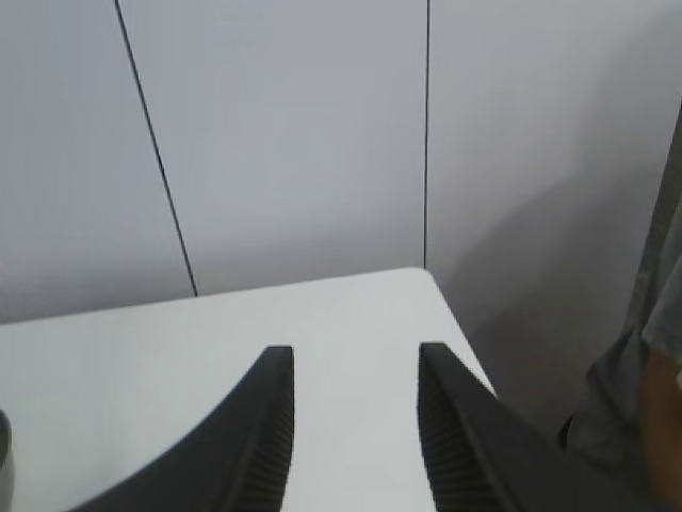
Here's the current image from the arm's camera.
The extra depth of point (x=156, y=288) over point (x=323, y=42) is 108 mm.
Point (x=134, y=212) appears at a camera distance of 689 mm.
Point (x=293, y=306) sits 727 mm from the camera.
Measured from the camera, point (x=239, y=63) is 628 mm away.
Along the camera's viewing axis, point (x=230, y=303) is 743 mm out.
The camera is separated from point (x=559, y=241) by 848 mm.
